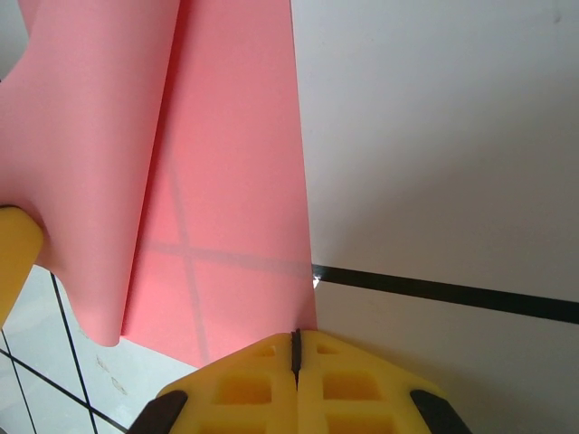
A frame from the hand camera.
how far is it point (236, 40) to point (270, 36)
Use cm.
Roughly 0.9 cm.
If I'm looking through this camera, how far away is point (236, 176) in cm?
Close to 9.1 cm.
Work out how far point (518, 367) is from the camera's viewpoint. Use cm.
Maybe 6.7 cm.
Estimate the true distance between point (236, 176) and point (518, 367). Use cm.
About 7.3 cm, straight-line.
